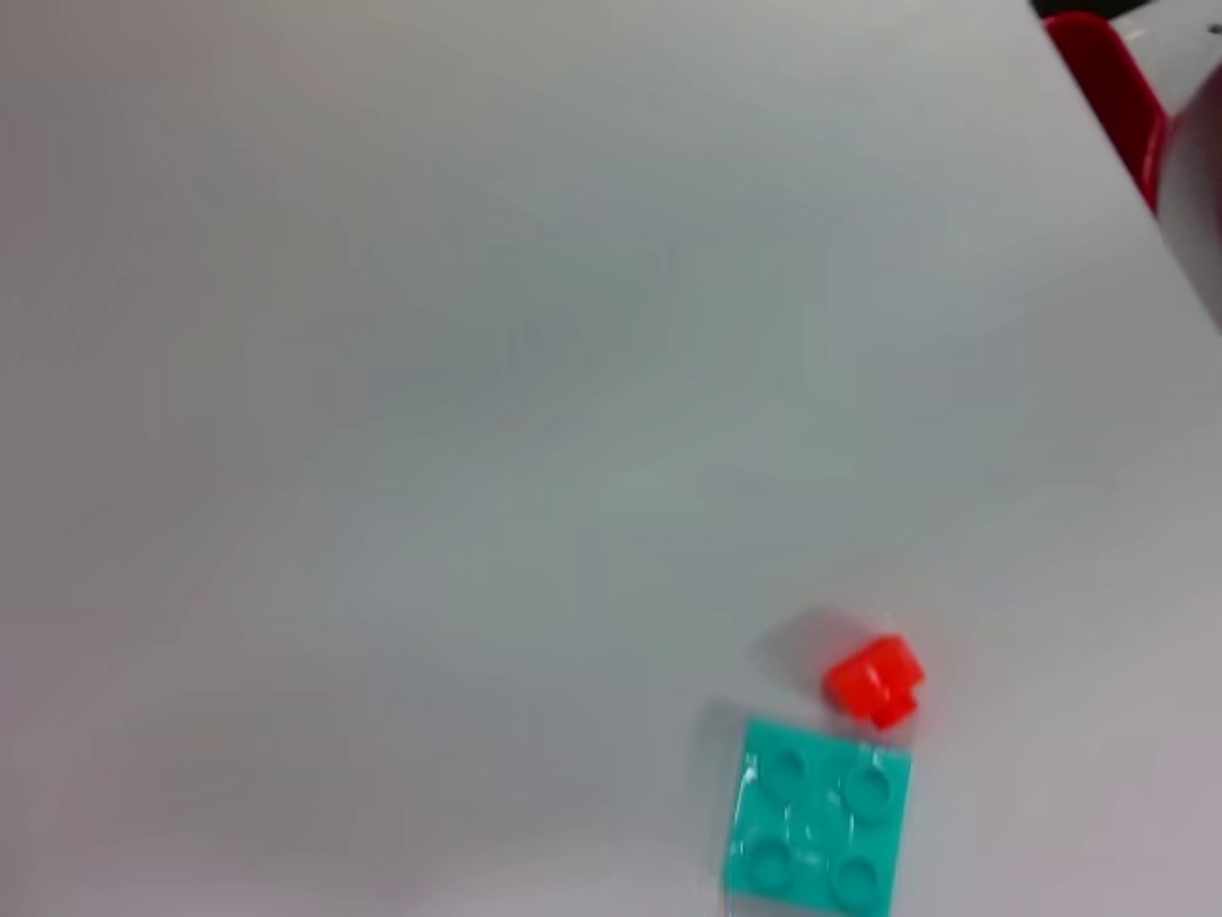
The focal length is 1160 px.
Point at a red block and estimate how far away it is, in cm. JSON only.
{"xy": [873, 677], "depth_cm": 21.7}
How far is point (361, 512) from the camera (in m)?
0.24
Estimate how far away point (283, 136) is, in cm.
25.6
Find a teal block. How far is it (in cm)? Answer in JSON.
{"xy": [821, 833], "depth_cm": 21.5}
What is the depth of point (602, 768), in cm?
23.0
